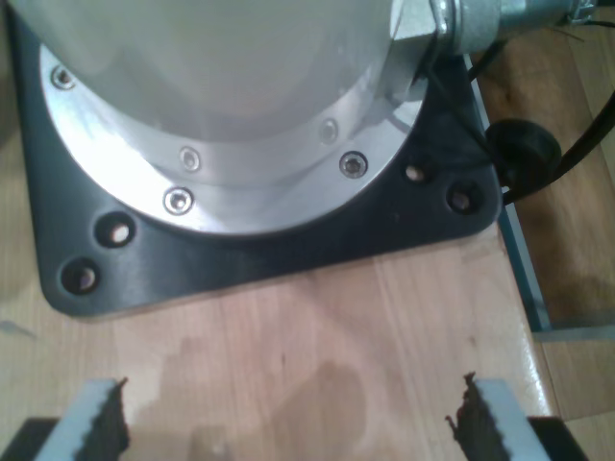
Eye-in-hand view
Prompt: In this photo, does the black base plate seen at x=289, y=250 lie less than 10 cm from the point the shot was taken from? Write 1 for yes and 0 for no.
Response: 0

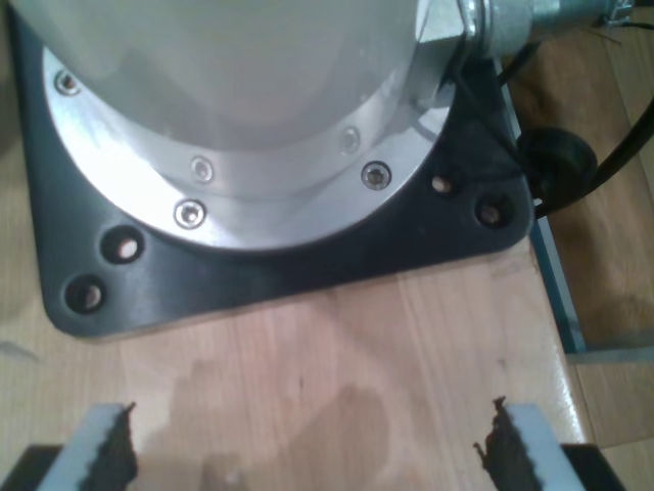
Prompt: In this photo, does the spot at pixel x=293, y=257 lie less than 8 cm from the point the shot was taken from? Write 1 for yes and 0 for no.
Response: 0

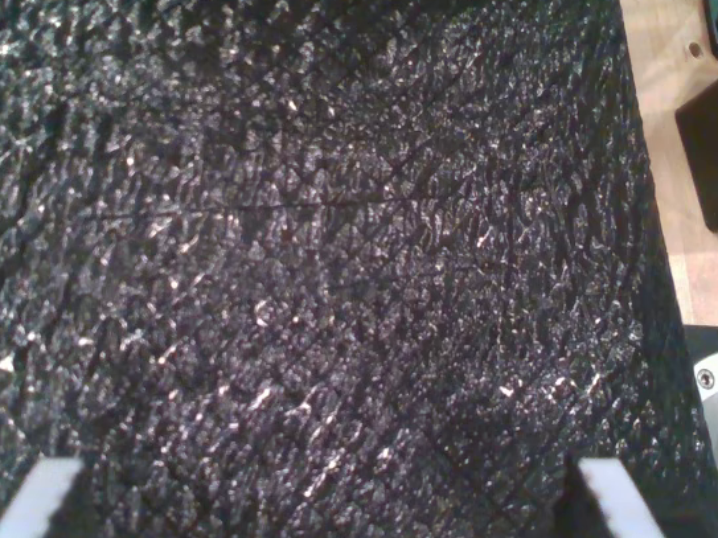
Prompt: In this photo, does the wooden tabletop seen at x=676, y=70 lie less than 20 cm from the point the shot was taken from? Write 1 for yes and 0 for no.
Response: 0

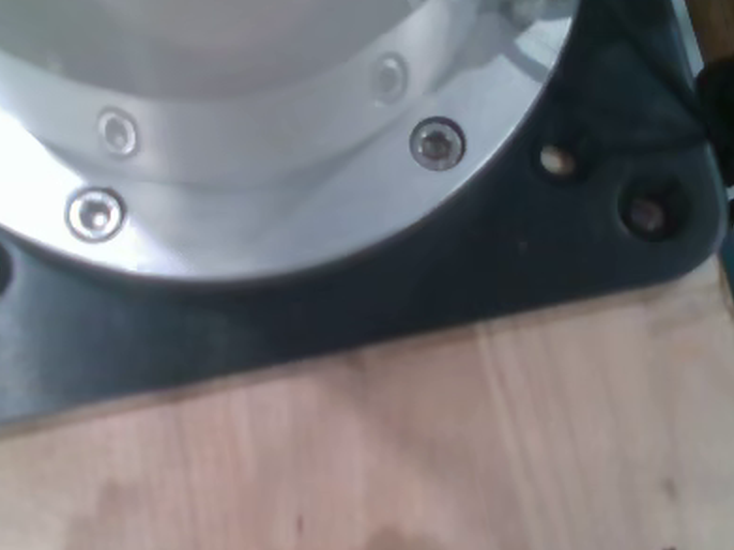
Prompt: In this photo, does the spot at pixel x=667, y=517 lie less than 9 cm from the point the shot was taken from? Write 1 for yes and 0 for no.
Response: 0

